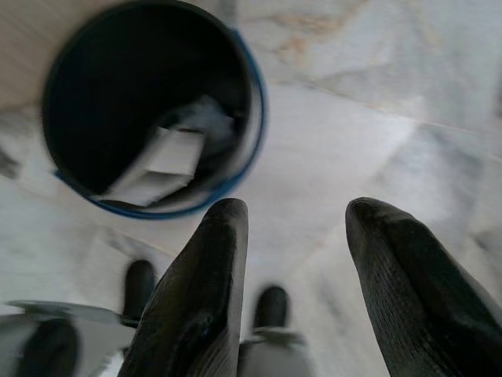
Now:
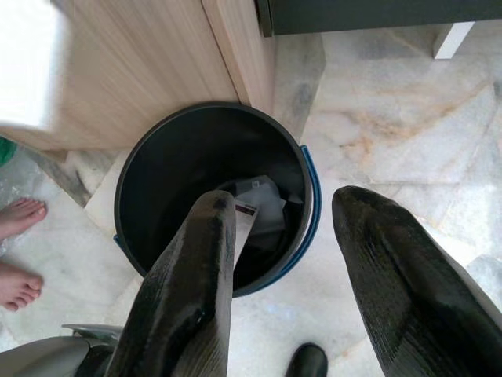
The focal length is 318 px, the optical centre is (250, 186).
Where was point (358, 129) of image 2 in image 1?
[287, 32]
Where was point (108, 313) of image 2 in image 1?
[77, 278]
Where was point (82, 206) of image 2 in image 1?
[14, 178]
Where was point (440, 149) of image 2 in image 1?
[368, 34]
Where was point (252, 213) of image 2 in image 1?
[200, 133]
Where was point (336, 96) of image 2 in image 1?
[258, 1]
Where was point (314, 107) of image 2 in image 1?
[240, 17]
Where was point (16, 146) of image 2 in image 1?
out of view
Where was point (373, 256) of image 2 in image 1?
on the gripper
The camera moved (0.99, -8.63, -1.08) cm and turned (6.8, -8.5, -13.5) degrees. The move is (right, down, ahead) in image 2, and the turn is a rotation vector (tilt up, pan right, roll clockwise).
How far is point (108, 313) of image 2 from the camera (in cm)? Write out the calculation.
Match in image 1: (77, 278)
Lens distortion: small
With the camera's turn undone = (77, 278) rotated by (-6.8, 8.5, 13.5) degrees = (109, 275)
Shift in y = 275 - 313 = -38 px
Pixels from centre = 275 - 186 = 89 px
Depth = (focal length · move down - pixels from centre · move ahead) / shift = (318 · (-8.63) - 89 · (-1.08)) / (-38) = (-2744.34 - (-96.12)) / (-38) = -2648.22 / (-38) = 69.7 cm
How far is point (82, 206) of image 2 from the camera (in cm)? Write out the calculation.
Match in image 1: (14, 178)
Lens distortion: small
With the camera's turn undone = (14, 178) rotated by (-6.8, 8.5, 13.5) degrees = (84, 170)
Shift in y = 170 - 206 = -36 px
Pixels from centre = 170 - 186 = -16 px
Depth = (focal length · move down - pixels from centre · move ahead) / shift = (318 · (-8.63) - (-16) · (-1.08)) / (-36) = (-2744.34 - 17.28) / (-36) = -2761.62 / (-36) = 76.7 cm
